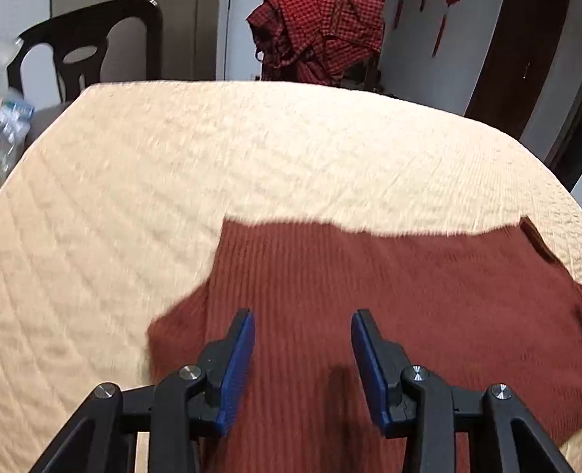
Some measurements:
<question>Depth reading at the red checked cloth at 318,32 (mm)? A rough figure will do. Number only.</question>
<answer>841</answer>
<question>what is distance between the rust-brown ribbed knit garment at 401,316 and point 152,243
(in mm) A rough figure will do. Number only.</question>
<answer>178</answer>
<question>Is the distance from the camera to the rust-brown ribbed knit garment at 401,316 greater than the distance to the cream quilted table cover at 209,172?</question>
<answer>No</answer>
<question>please estimate depth for point 405,305
(in mm) A rough figure will do. Number only.</question>
<answer>178</answer>
<question>Could you estimate how far point 134,150 is from the camera (mm)? A rough figure will do. Number only.</question>
<answer>279</answer>
<question>Need to know how much deeper point 83,123 is than point 221,327. (in mm) A rough figure will do. Number only.</question>
<answer>177</answer>
<question>Find which of point 272,140 and point 152,243 lies farther from the camera.</question>
<answer>point 272,140</answer>
<question>What is the distance between the red checked cloth at 318,32 and the cream quilted table cover at 209,172, measured point to point (mm)? A rough figure will do. Number only.</question>
<answer>883</answer>
